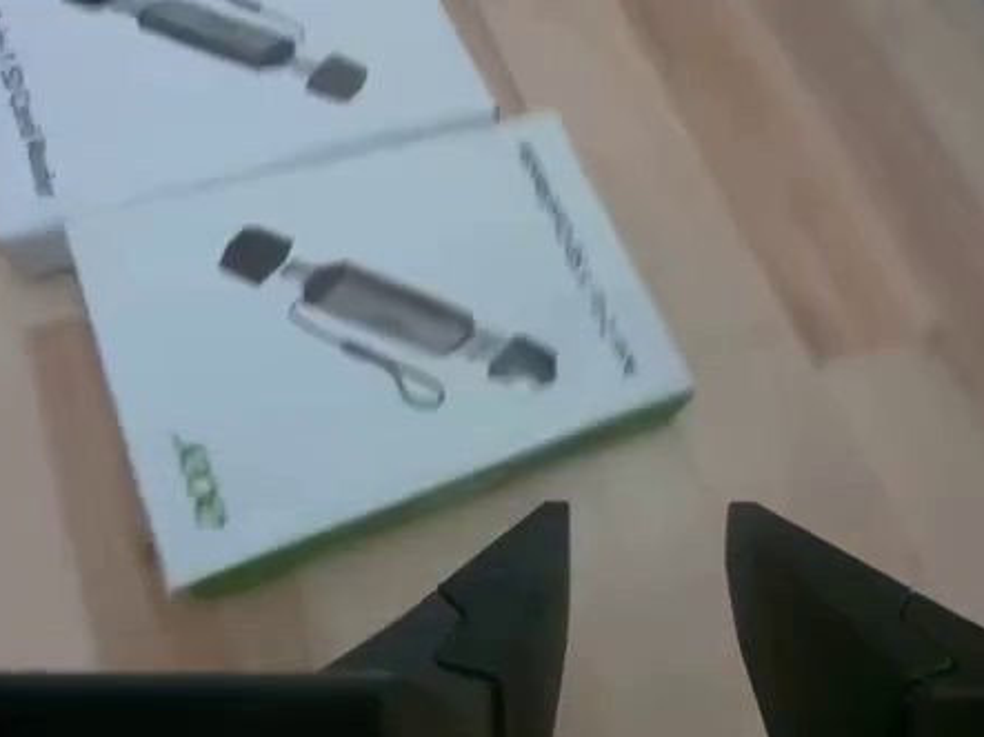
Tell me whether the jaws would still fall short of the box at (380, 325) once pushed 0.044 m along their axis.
yes
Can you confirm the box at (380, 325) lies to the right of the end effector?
no
